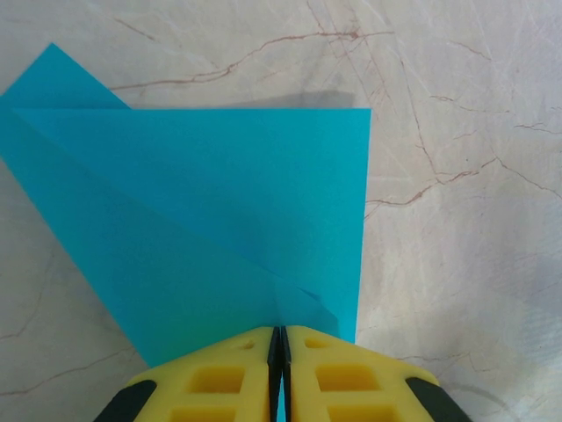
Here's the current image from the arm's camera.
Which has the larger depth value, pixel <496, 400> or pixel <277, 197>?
pixel <496, 400>
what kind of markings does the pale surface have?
reddish-brown marble-like veins
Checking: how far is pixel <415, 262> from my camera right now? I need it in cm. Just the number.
11.9
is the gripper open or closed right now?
the gripper is closed, with its fingertips together.
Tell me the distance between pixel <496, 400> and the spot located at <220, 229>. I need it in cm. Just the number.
19.0
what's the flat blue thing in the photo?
a folded sheet of paper
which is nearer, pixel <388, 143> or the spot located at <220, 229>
spot located at <220, 229>
